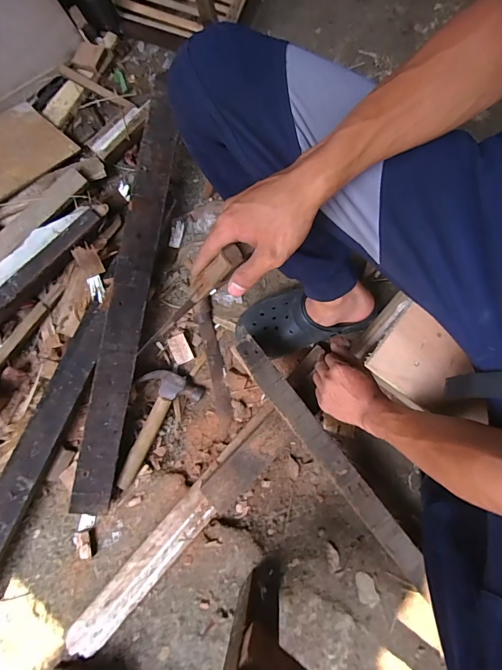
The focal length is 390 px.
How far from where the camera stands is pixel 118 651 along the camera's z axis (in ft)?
2.35

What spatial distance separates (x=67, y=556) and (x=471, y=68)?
91.4 cm

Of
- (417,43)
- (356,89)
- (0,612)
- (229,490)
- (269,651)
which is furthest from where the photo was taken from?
(417,43)

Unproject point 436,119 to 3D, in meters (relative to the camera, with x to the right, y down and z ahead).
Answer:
(0.162, -0.189, 0.308)

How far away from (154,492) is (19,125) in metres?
0.81

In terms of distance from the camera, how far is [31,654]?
0.74 m

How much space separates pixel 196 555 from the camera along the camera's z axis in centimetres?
72.9

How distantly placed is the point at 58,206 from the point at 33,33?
39.5cm

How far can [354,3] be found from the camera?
0.88 meters

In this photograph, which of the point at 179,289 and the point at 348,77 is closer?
the point at 348,77

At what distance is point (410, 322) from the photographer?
0.51 metres

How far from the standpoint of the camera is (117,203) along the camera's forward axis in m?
0.83

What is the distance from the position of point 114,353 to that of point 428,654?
741mm

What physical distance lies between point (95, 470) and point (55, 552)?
7.06 inches

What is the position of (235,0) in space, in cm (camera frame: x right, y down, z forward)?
(-3.0, -77.2, 82.4)

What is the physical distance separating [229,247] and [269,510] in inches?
22.79

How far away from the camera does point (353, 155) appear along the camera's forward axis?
0.31 meters

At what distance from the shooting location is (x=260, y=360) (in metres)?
0.62

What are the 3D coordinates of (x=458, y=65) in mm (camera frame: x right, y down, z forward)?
(172, -223, 286)

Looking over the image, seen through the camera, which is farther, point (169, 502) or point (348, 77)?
point (169, 502)

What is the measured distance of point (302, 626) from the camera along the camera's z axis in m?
0.70

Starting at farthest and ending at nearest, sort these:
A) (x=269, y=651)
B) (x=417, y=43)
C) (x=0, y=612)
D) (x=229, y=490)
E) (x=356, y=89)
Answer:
(x=417, y=43), (x=0, y=612), (x=229, y=490), (x=269, y=651), (x=356, y=89)

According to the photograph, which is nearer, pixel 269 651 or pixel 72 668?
pixel 269 651
